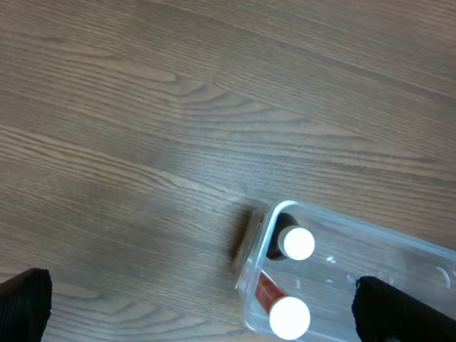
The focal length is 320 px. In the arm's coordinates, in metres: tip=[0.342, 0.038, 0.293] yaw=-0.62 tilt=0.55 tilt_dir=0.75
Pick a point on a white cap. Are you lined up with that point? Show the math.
White cap: at (290, 315)
Going straight down, the gripper lands at: (170, 220)
Error right in the image ≈ 0.097 m
Error up in the image ≈ -0.070 m
Image right, in the arm's axes = (cos(yaw), sin(yaw)) = (cos(-0.62), sin(-0.62)) = (0.814, -0.581)
Image up, in the arm's axes = (-sin(yaw), cos(yaw)) = (0.581, 0.814)
Move = error right × image right + error up × image up = 0.097 × (0.814, -0.581) + (-0.070) × (0.581, 0.814) = (0.038, -0.113) m
Goal = tip + move = (0.342, 0.038) + (0.038, -0.113) = (0.380, -0.075) m
Length of the move = √(0.038² + (-0.113)²) = 0.119 m
Lined up (within 0.02 m)? 0.119 ≥ 0.02, so no
